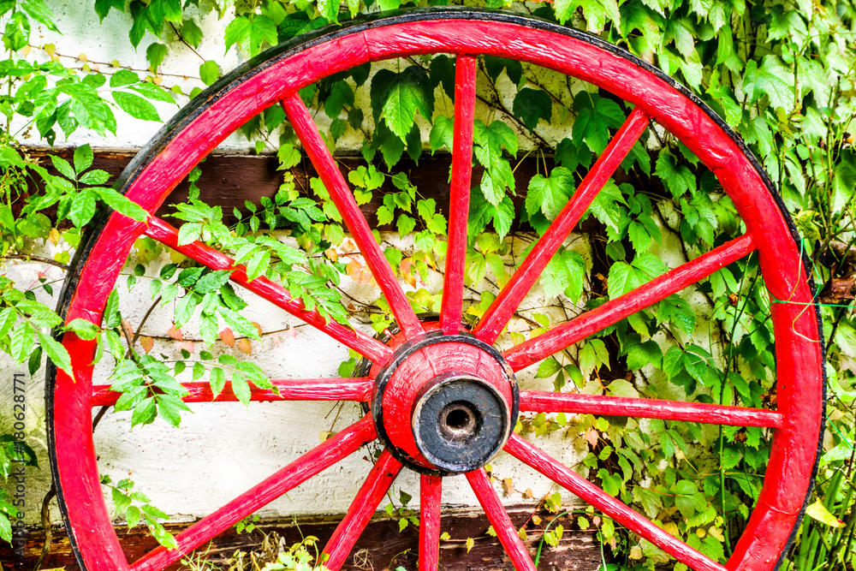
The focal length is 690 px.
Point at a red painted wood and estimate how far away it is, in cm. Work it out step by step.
Pixel: (257, 393)
Edges: (92, 395), (372, 388)
Apparent size = √((372 − 92)² + (395 − 388)²) = 280 px
Actual size ≈ 34.8 cm
Distance from the camera = focal length × actual size / apparent size = 690 × 34.8 / 280 = 85.8 cm
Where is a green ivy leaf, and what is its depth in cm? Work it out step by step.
Pixel: (401, 98)
Edges: (395, 134), (408, 67)
Apparent size = √((408 − 395)² + (134 − 67)²) = 68 px
Actual size ≈ 9.9 cm
Distance from the camera = focal length × actual size / apparent size = 690 × 9.9 / 68 = 100.5 cm
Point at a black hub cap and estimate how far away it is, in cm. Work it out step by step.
Pixel: (450, 412)
Edges: (361, 365), (507, 439)
Apparent size = √((507 − 361)² + (439 − 365)²) = 164 px
Actual size ≈ 18.9 cm
Distance from the camera = focal length × actual size / apparent size = 690 × 18.9 / 164 = 79.5 cm
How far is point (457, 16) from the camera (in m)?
0.806
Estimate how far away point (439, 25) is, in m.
0.809
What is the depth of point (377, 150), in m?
1.083
